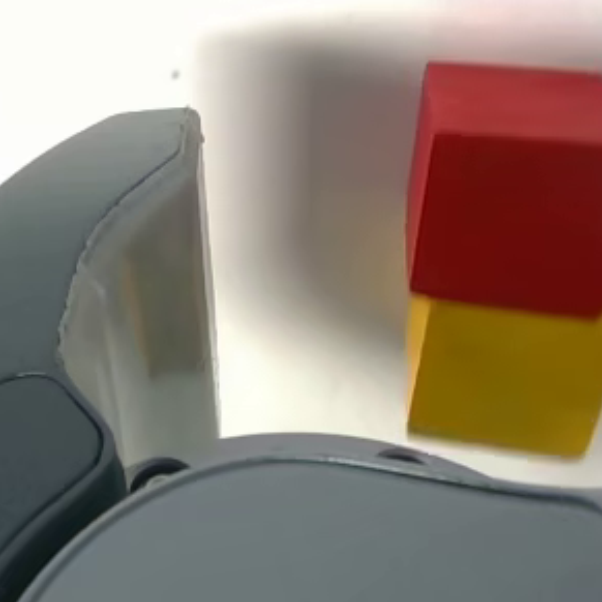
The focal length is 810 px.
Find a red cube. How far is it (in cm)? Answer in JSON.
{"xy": [530, 158], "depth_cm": 15.3}
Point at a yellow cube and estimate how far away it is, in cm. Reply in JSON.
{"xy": [507, 377], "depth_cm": 17.7}
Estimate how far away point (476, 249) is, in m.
0.164
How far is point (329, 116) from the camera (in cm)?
20.1
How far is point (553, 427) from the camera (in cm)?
18.1
